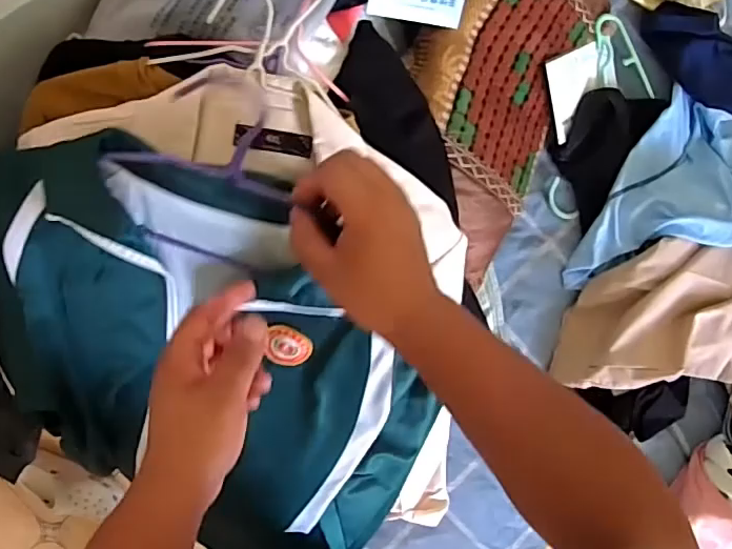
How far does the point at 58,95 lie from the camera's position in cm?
52.7

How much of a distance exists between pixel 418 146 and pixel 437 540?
1.765 ft

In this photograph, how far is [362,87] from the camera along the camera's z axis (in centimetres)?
59.5

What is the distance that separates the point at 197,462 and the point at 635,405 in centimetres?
66.6

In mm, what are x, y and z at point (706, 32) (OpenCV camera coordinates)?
(492, -332, 778)

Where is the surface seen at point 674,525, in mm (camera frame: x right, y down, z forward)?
(197, 152, 349)

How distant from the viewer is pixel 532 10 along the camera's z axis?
2.263 feet

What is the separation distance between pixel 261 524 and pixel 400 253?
481 mm

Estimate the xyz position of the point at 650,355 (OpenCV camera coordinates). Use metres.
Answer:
(0.373, 0.103, 0.781)

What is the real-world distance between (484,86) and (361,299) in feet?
1.189

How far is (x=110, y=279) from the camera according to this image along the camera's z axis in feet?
1.870

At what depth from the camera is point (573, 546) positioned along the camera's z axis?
37.6 centimetres

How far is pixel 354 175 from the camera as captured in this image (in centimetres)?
45.0

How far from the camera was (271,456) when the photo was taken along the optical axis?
2.295 ft

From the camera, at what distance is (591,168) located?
31.92 inches

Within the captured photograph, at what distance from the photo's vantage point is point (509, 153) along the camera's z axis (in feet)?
2.350

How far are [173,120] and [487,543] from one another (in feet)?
2.259
